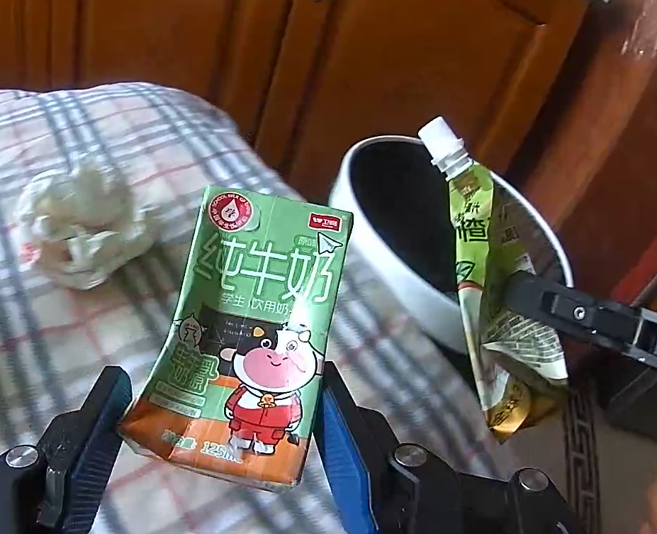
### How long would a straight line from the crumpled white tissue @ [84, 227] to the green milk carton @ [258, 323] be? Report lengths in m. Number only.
0.11

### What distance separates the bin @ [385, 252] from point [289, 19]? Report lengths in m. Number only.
0.54

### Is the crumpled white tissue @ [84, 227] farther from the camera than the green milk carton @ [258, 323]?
Yes

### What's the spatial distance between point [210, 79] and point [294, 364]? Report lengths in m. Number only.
0.72

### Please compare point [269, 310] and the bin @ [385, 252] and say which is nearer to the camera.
point [269, 310]

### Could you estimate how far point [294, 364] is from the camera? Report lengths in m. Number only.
0.11

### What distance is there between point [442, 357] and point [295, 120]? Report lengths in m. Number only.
0.61

